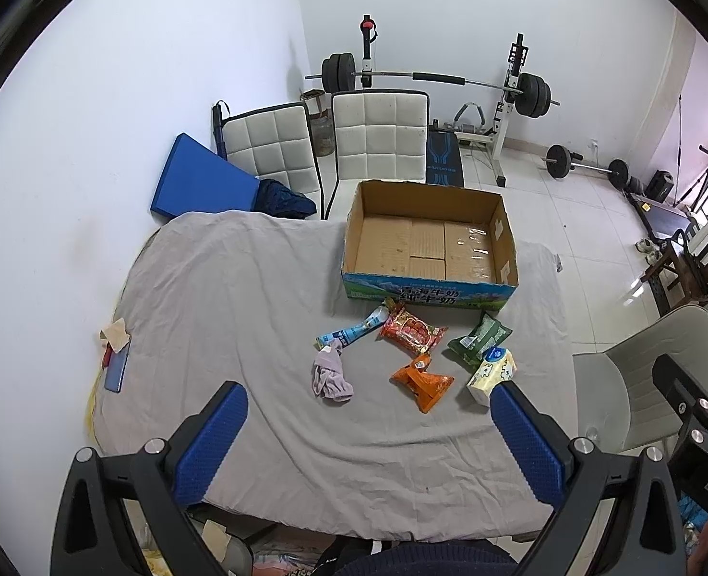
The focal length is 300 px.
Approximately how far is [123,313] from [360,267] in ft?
2.142

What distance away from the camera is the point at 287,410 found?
499 mm

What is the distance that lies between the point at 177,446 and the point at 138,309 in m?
0.750

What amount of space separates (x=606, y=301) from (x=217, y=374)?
194.6 centimetres

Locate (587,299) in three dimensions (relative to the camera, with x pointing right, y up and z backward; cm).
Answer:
(134.4, -5.5, -131.1)

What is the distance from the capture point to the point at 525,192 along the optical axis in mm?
1776

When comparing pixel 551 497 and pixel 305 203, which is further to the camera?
pixel 305 203

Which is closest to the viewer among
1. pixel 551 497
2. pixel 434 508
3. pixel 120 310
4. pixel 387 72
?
pixel 551 497

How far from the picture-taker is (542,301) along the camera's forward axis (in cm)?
57.0

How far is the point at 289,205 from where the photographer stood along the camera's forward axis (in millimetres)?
1141

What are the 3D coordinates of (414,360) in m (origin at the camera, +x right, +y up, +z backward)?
(0.108, -0.129, -0.505)

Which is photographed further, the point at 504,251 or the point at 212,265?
the point at 212,265

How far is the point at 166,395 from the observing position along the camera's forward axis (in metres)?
0.516

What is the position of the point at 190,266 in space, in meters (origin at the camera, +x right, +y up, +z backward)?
(-0.425, 0.058, -0.681)

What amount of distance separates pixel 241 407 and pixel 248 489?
18.11 inches

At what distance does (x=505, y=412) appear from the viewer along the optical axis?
0.097 meters

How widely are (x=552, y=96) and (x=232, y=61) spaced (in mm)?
2205

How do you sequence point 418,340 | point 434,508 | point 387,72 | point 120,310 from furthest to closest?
point 387,72
point 120,310
point 418,340
point 434,508

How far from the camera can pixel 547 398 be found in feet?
1.508

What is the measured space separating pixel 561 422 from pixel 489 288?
31.8 centimetres

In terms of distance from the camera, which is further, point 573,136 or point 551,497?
point 573,136

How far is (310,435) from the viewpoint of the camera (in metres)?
0.471

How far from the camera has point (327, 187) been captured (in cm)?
136.9
